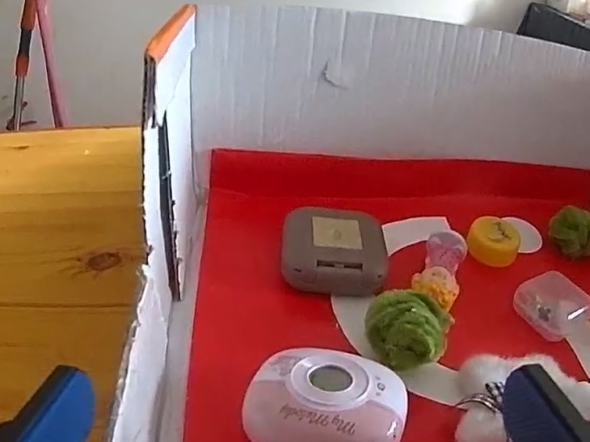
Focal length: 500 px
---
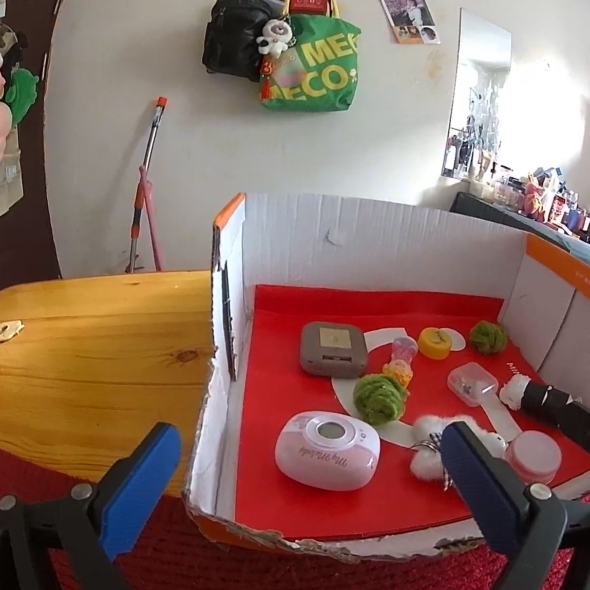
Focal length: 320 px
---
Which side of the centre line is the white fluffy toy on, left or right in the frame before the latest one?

Right.

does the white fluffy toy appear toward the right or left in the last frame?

Right.

